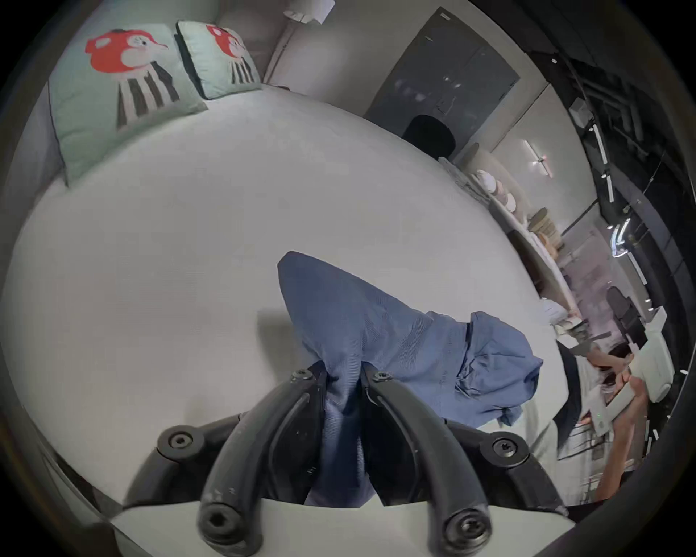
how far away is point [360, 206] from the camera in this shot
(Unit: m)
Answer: Somewhere near 0.342 m.
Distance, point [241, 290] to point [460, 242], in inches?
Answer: approx 19.5 in
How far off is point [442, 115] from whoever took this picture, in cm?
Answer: Somewhere near 199.7 cm.
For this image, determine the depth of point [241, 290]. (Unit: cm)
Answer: 18.0 cm from the camera.
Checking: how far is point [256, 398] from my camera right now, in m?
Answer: That's 0.138 m.
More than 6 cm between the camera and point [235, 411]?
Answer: Yes
